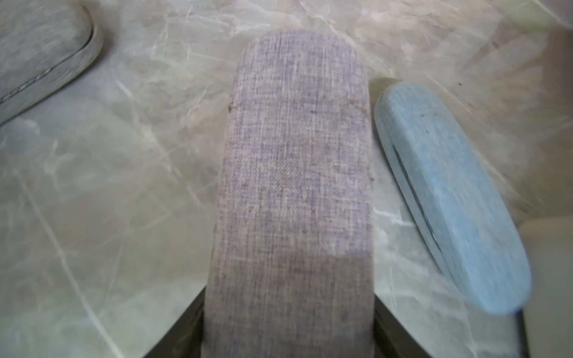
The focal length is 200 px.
depth of the surface at (258,136) Answer: 7.7 centimeters
Does the lavender case at (294,186) appear closer to the camera than the surface at (160,45) in this picture? Write 1 for yes and 0 for no. Answer: 1
Could you work out the distance between the surface at (258,136) and the lavender case at (294,186)? Answer: 2.3 centimeters
am i right that the surface at (181,134) is further from camera than the surface at (360,54)
Write 1 for yes and 0 for no. Answer: 0
Give the 3D distance separating the surface at (486,112) and the surface at (360,54). Answer: 12.9 centimeters
What is the depth value of the surface at (501,158)? Answer: 17.9 centimeters
What's the camera's distance to the surface at (162,99)? Answer: 17.3 centimeters
Let me know the depth of the surface at (486,112). Answer: 18.9 centimeters
